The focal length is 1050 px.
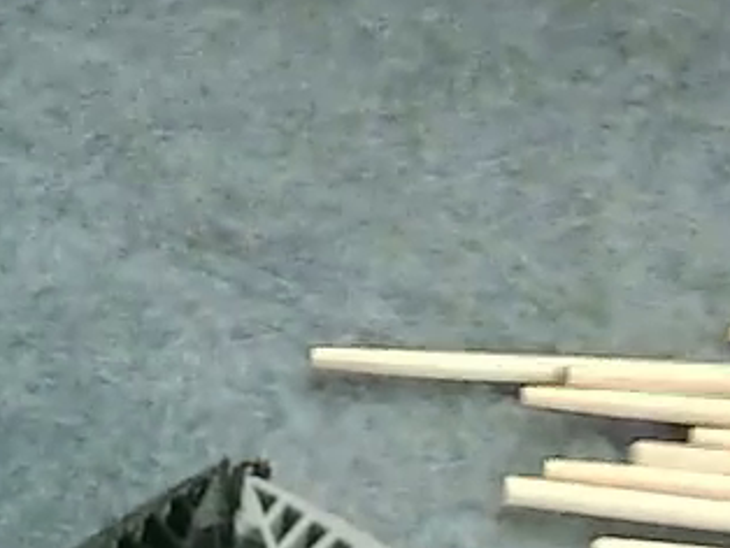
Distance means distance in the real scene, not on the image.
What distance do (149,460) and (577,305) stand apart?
0.101 metres

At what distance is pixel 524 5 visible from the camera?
29.4cm

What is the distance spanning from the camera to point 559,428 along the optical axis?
0.731ft

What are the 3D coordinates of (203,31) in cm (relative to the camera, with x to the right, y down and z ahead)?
(-4.3, -6.4, 27.8)

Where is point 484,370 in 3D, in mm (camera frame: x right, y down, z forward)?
(25, 20, 222)

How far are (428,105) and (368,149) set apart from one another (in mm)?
22

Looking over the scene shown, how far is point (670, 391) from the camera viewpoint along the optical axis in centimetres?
22.4

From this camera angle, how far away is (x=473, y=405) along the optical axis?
0.732 feet

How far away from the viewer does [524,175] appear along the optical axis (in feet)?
0.853

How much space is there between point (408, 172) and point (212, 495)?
139mm

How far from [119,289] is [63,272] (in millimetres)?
14

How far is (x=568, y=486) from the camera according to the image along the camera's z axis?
0.210m

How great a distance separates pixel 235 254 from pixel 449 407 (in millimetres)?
59

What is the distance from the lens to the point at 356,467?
212 millimetres

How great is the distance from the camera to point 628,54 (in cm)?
28.7

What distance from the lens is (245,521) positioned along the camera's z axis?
0.125m

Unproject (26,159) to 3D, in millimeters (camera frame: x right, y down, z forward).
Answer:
(-81, -28, 249)

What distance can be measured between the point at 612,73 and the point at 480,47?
0.034 metres
